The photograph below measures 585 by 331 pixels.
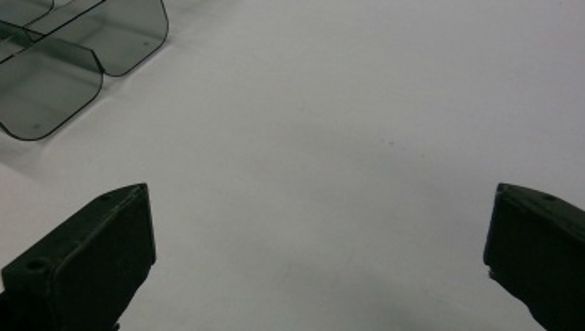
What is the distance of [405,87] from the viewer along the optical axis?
20.2cm

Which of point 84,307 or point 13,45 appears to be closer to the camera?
point 84,307

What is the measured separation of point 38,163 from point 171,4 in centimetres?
16.7

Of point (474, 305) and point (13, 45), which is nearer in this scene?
point (474, 305)

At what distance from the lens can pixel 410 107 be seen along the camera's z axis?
0.19 m

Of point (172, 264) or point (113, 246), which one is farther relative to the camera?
point (172, 264)

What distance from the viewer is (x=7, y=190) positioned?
16.8cm

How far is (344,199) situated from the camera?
0.16 metres

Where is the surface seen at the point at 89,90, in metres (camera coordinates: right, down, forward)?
(-0.118, -0.043, 0.205)

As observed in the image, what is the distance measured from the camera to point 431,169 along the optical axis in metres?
0.16

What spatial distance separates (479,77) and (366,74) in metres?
0.06

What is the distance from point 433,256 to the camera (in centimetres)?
13.7

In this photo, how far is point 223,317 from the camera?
12.7 centimetres

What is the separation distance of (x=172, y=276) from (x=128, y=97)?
0.12 meters

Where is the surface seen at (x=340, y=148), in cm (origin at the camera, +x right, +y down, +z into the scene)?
(2.3, -0.8, 17.5)

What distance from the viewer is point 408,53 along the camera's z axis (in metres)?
0.22

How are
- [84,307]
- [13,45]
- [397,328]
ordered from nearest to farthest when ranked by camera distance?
[84,307], [397,328], [13,45]

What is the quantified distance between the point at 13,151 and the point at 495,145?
0.25 m

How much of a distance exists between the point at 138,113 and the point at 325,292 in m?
0.14

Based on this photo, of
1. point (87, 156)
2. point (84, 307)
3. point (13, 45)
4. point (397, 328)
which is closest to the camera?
point (84, 307)

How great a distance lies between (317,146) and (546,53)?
0.16 metres

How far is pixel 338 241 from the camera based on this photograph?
0.470ft

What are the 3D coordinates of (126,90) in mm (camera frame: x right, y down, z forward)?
(-100, -45, 213)
